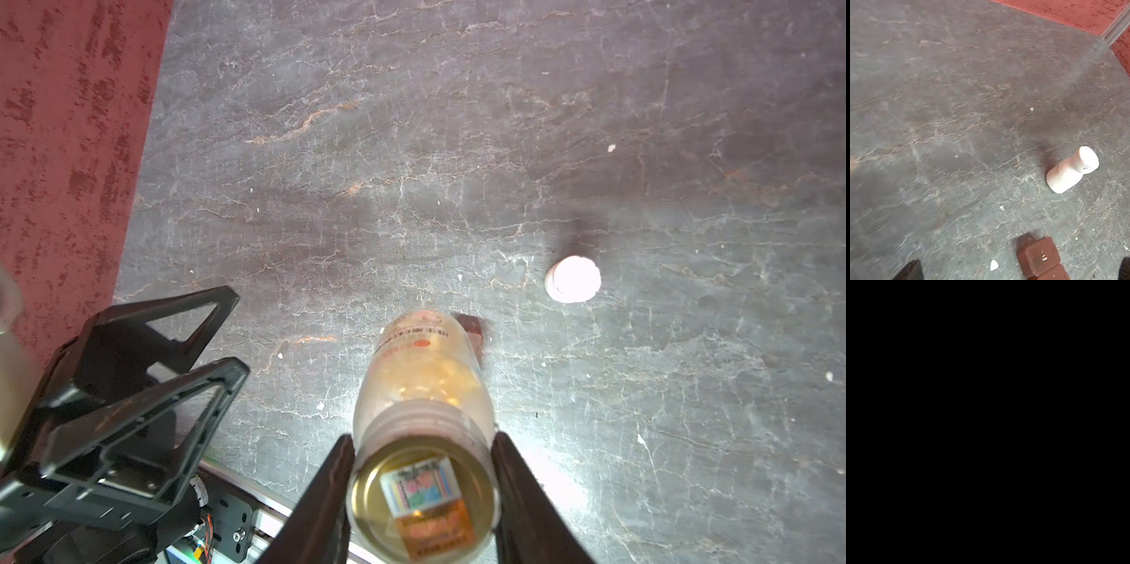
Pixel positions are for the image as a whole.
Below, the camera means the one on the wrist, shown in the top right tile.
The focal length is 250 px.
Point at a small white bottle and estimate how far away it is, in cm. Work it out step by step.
Pixel: (1071, 170)
Edges: (1048, 187), (1095, 152)
Size in pixels = √((1095 - 1048)² + (187 - 152)²) = 59 px
Actual size ≈ 7.8 cm
Depth = focal length · actual size / size in pixels = 250 · 7.8 / 59 = 33.1 cm
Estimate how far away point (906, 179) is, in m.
0.259
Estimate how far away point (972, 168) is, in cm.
30.7
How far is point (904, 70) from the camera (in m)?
0.331
